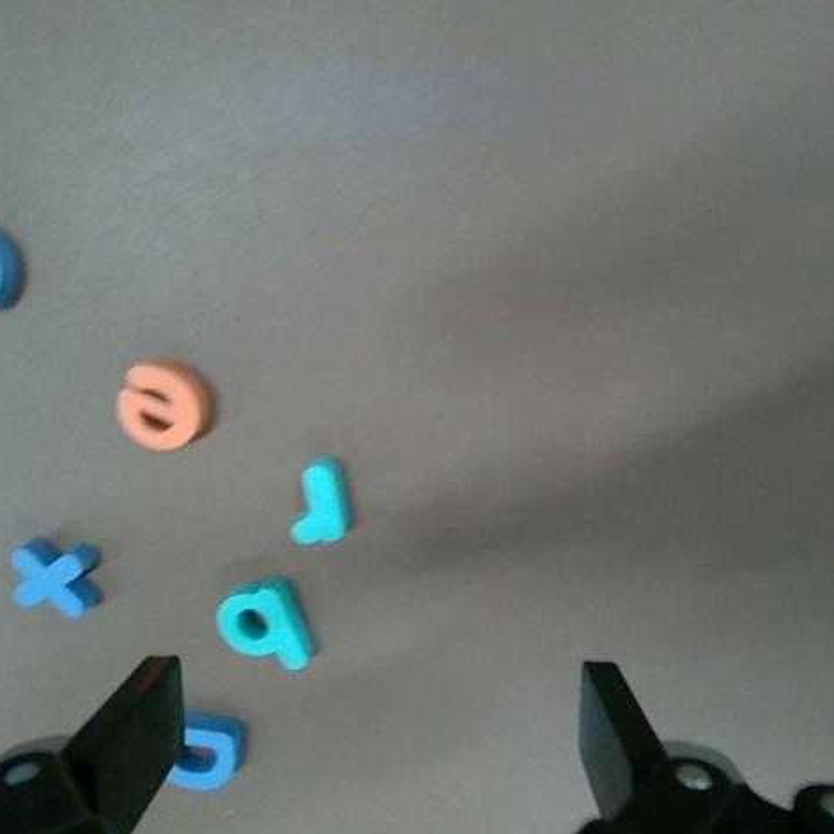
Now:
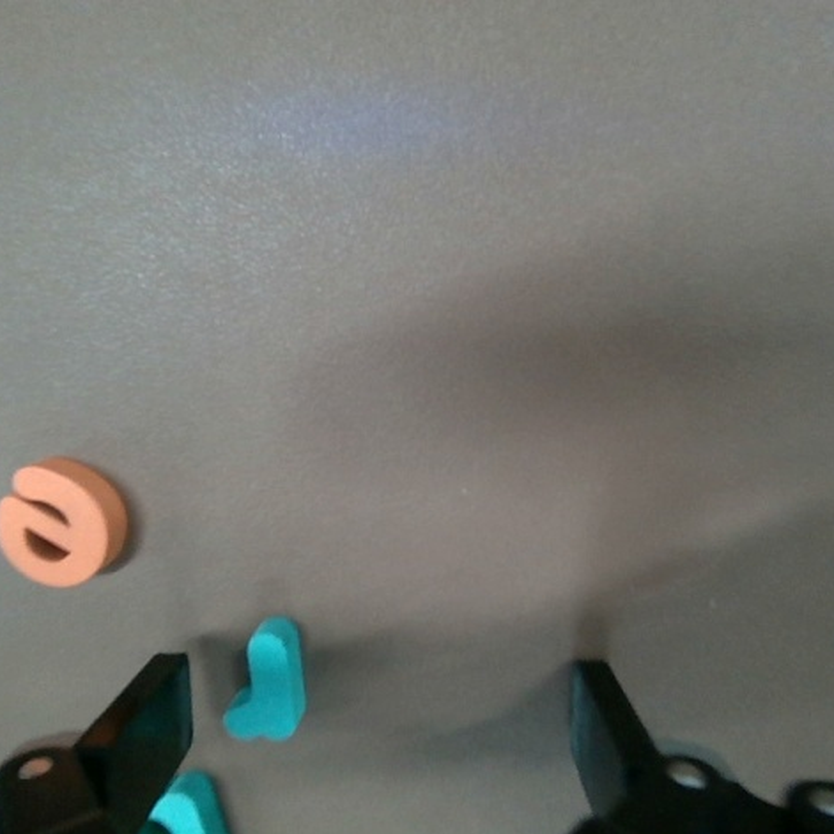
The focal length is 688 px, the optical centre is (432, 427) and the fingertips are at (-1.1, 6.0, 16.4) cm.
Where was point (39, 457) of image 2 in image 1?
[145, 358]
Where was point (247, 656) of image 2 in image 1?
[302, 484]
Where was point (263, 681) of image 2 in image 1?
[317, 501]
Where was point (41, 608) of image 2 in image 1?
[154, 468]
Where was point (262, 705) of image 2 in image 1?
[319, 518]
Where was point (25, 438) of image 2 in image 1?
[131, 346]
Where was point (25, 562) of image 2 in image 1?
[139, 435]
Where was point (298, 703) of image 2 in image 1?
[344, 515]
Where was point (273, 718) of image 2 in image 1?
[327, 527]
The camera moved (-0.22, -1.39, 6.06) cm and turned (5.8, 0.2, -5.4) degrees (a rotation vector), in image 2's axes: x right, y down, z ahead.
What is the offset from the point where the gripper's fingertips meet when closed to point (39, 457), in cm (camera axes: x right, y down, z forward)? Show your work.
In image 1: (145, 358)
Lens distortion: small
Corrected for the turn = (145, 358) rotated by (-5.8, -0.2, 5.4) degrees = (149, 401)
Disparity in x = 149 - 39 = 110 px
Pixels from centre = 149 - 432 = -283 px
Depth = (focal length · move right - pixels from centre · move ahead) / disparity = (688 · (-0.22) - (-283) · 6.06) / 110 = (-151.36 - (-1714.98)) / 110 = 1563.62 / 110 = 14.2 cm
Right of the camera = (x - centre x) · depth / focal length = (39 - 432) · 14.2 / 688 = -8.1 cm
Down from the camera = (y - centre y) · depth / focal length = (457 - 427) · 14.2 / 688 = 0.6 cm
Offset = (right, down, depth) - fingertips = (-8.1, 0.6, 14.2) - (-1.1, 6.0, 16.4) = (-7.0, -5.4, -2.2) cm
Between the fingers? no
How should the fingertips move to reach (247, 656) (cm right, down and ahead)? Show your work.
In image 1: (302, 484)
Lens distortion: small
Corrected for the turn = (302, 484) rotated by (-5.8, -0.2, 5.4) degrees = (290, 542)
Disparity in y = 542 - 656 = -114 px
Pixels from centre = 542 - 427 = 115 px
Depth = (focal length · move down - pixels from centre · move ahead) / disparity = (688 · (-1.39) - 115 · 6.06) / (-114) = (-956.32 - 696.9) / (-114) = -1653.22 / (-114) = 14.5 cm
Right of the camera = (x - centre x) · depth / focal length = (247 - 432) · 14.5 / 688 = -3.9 cm
Down from the camera = (y - centre y) · depth / focal length = (656 - 427) · 14.5 / 688 = 4.8 cm
Offset = (right, down, depth) - fingertips = (-3.9, 4.8, 14.5) - (-1.1, 6.0, 16.4) = (-2.8, -1.2, -1.9) cm
Between the fingers? maybe
